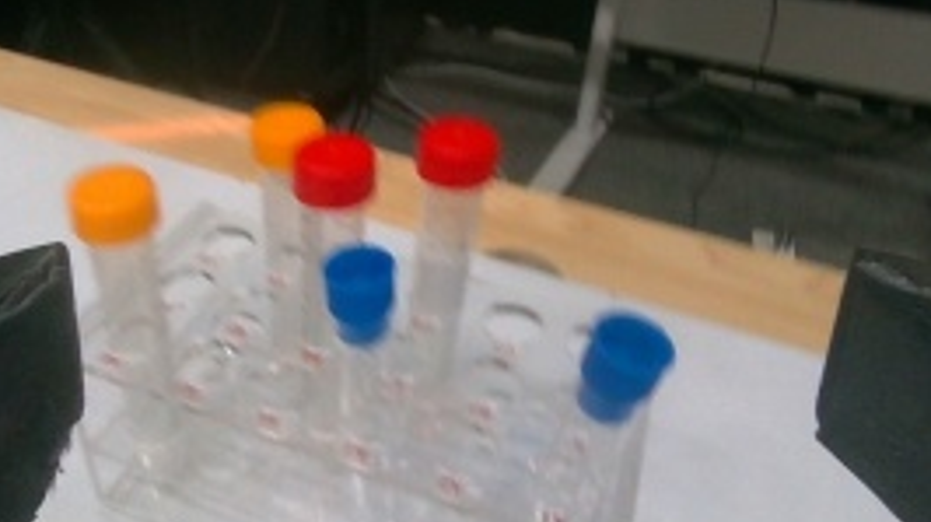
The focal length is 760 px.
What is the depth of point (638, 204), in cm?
154.8
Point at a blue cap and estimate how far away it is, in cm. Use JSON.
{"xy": [631, 348], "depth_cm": 14.9}
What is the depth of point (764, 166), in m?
1.675
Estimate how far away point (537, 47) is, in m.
2.191
